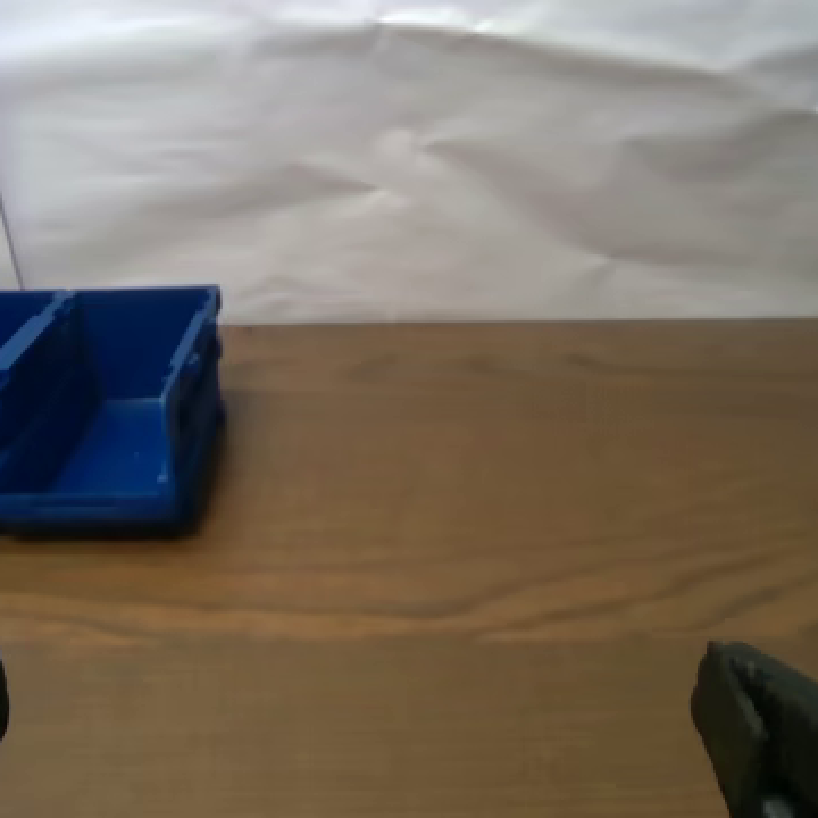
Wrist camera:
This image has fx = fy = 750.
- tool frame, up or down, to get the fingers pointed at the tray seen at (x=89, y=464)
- Down.
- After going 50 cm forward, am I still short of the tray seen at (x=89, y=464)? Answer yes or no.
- No.
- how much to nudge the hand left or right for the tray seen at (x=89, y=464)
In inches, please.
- Left: 6.5 in.
